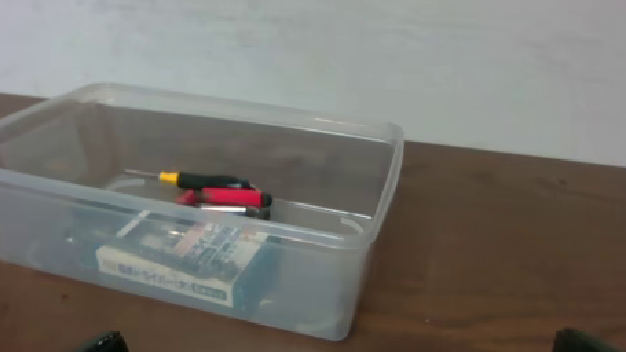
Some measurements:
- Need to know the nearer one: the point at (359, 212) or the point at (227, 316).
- The point at (227, 316)
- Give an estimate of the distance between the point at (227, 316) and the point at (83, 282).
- 4.7 inches
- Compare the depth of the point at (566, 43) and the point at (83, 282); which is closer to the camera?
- The point at (83, 282)
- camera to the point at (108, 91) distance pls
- 17.7 inches
